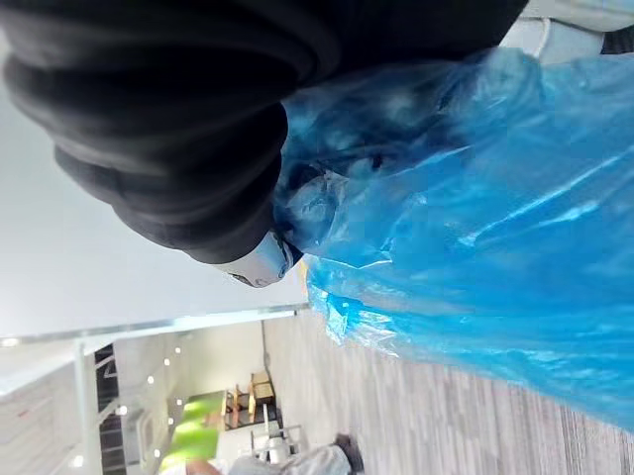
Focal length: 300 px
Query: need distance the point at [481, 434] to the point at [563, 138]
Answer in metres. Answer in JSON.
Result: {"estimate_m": 1.084}
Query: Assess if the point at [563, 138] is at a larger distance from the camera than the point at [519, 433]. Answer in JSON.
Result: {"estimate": false}
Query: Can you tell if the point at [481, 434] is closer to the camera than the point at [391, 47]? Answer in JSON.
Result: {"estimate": false}
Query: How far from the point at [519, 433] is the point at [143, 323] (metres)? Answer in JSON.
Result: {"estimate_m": 1.512}
